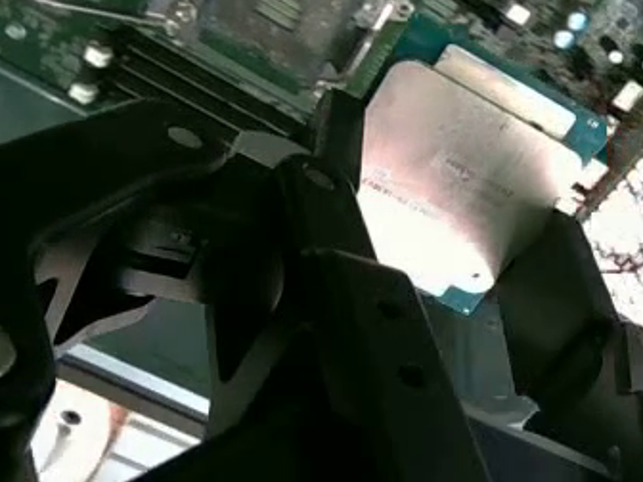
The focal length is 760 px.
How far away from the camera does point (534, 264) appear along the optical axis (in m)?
0.151

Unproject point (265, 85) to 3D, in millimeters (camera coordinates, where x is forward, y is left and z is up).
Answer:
(357, 26, 73)

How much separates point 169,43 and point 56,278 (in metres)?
0.280

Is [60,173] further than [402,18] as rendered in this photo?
No

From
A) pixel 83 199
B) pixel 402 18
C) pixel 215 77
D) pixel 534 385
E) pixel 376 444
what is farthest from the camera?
pixel 215 77

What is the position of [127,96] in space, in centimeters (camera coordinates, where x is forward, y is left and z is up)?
(36.7, 9.1, 6.8)

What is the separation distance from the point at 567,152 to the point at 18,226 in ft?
0.332

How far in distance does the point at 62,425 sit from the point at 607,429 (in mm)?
433

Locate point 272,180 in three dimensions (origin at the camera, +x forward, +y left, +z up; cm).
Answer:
(11.7, 0.7, 0.9)

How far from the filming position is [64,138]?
0.330 ft

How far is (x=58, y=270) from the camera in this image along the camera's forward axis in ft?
0.301

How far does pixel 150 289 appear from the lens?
10.9cm

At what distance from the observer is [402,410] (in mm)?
75

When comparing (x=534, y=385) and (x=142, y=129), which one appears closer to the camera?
(x=142, y=129)

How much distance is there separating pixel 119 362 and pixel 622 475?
0.199m

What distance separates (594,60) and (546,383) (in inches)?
9.44

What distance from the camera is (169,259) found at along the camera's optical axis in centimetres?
10.9

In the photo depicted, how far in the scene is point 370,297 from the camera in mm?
90

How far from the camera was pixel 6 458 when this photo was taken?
6.9cm

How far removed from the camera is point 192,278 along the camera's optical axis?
111mm

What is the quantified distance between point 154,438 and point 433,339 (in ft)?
1.582

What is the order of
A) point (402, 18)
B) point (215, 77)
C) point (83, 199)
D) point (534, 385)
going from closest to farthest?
point (83, 199) < point (534, 385) < point (402, 18) < point (215, 77)

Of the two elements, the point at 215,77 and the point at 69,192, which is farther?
the point at 215,77
